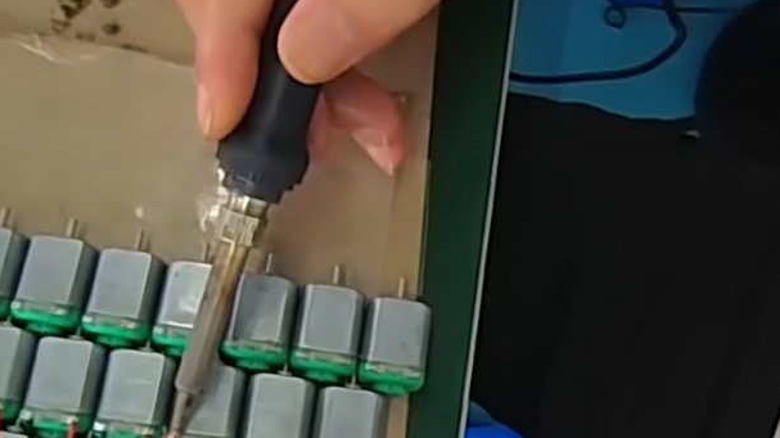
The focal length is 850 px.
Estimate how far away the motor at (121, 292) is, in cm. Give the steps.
Endpoints: (133, 249), (111, 347)
True span ≈ 2.9 cm
Apparent span = √((133 − 111)² + (347 − 249)²) = 100 px
Distance = focal length × true span / apparent span = 850 × 2.9 / 100 = 24.6 cm
